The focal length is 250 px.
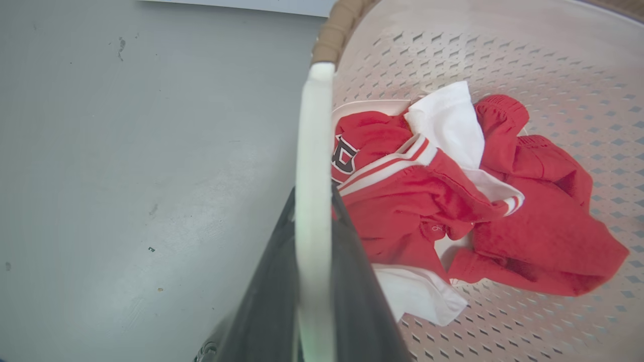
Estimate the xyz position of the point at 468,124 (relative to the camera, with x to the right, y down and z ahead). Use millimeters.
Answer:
(152, -51, 252)

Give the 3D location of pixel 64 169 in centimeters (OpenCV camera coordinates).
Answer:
(-45.7, -0.7, 41.8)

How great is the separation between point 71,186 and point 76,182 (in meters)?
0.011

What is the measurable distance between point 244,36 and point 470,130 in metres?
0.430

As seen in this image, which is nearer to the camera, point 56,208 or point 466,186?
point 466,186

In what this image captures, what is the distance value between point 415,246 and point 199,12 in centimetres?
54.7

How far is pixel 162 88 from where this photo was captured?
17.53 inches

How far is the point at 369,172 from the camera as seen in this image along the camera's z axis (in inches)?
8.81

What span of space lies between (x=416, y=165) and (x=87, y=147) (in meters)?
0.545

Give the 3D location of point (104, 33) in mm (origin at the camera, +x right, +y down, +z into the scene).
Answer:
(-401, -259, 435)

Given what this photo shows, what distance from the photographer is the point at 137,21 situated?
44.5cm

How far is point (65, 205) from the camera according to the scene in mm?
414

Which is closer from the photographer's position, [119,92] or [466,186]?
[466,186]

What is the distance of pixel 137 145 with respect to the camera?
43.8 centimetres

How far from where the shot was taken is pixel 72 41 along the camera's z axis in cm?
42.7

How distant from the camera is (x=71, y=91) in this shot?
0.424m

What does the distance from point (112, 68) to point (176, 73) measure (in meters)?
0.115

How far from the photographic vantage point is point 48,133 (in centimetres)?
41.6

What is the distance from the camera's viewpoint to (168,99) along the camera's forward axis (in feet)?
1.461

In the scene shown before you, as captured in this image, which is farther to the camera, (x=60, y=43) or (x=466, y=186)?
(x=60, y=43)

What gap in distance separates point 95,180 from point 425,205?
0.536 metres
